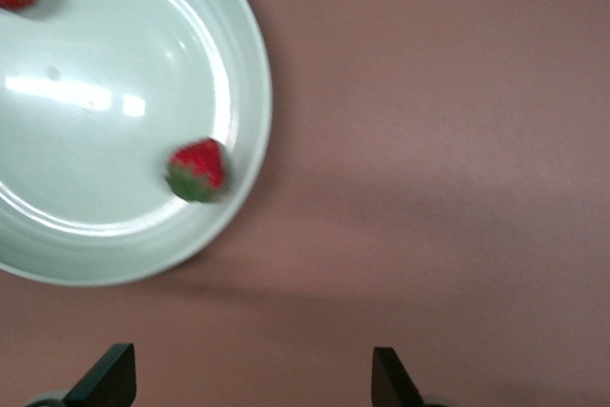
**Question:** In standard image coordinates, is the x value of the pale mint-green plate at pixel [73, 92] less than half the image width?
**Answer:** Yes.

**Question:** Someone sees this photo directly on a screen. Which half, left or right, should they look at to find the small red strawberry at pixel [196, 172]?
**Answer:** Left.

